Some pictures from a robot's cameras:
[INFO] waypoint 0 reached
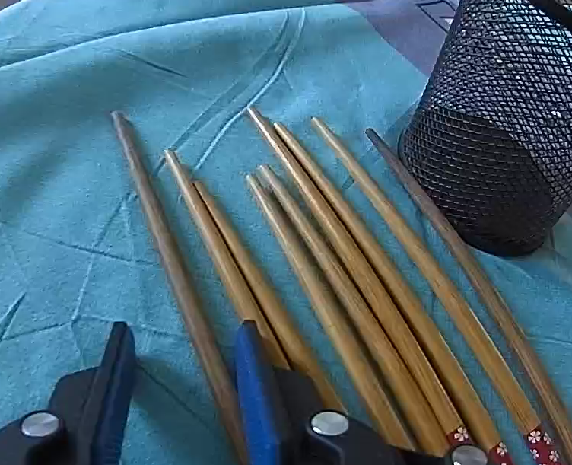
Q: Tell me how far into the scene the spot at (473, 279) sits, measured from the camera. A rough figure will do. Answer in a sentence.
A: Measured from the camera, the spot at (473, 279) is 0.16 m away.
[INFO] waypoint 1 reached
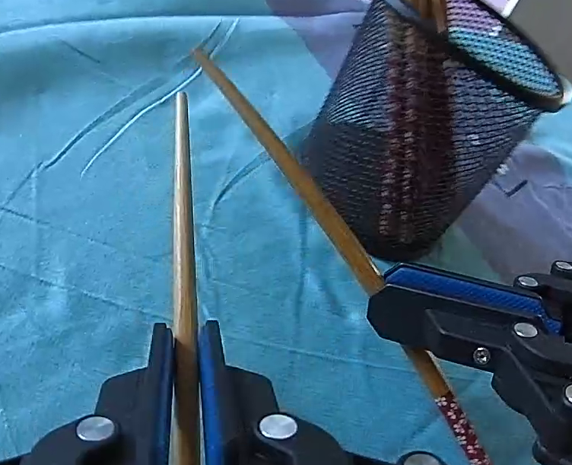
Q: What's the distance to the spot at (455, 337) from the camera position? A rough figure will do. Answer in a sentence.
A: From where the picture was taken, the spot at (455, 337) is about 0.12 m away.
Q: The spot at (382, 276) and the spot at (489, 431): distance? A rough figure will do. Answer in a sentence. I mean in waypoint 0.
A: The actual distance between the spot at (382, 276) and the spot at (489, 431) is close to 0.06 m.
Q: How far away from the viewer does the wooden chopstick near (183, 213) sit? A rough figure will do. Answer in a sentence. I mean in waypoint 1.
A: The z-distance from the camera to the wooden chopstick near (183, 213) is 0.14 m.
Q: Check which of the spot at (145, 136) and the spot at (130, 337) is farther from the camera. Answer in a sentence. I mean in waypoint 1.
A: Of the spot at (145, 136) and the spot at (130, 337), the camera is farther from the spot at (145, 136).
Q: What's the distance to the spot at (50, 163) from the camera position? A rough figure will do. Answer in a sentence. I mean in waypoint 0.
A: The distance between the lens and the spot at (50, 163) is 0.15 m.
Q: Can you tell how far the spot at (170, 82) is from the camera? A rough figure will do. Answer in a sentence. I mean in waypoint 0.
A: The distance from the camera to the spot at (170, 82) comes out to 0.19 m.
